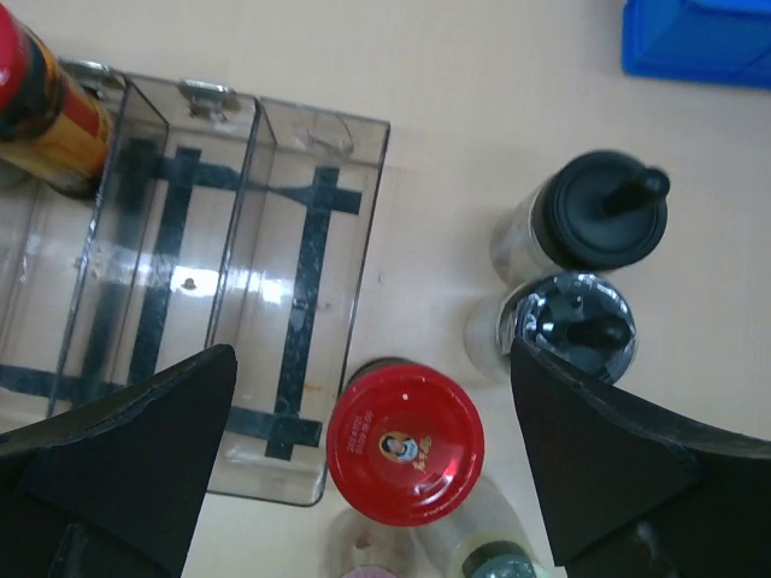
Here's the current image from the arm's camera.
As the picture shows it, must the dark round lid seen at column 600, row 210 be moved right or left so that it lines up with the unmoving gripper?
left
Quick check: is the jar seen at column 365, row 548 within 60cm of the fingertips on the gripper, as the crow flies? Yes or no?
yes
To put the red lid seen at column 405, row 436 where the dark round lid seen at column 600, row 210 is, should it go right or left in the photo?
right
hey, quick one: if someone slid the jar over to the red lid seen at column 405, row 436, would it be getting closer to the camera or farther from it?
closer
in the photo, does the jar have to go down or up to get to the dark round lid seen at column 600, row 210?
up
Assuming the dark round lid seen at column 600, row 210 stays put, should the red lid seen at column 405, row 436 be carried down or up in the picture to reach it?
up
